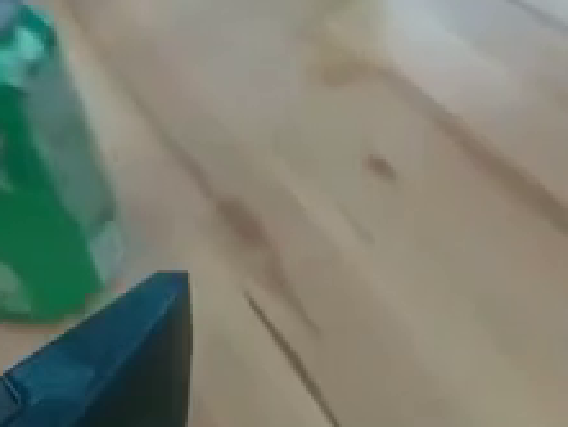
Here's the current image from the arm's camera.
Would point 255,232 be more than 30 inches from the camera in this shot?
no
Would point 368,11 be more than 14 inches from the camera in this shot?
yes
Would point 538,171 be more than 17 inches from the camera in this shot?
no
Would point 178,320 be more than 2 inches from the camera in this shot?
yes
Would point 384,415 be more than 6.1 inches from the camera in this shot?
yes
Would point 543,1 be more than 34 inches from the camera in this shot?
no
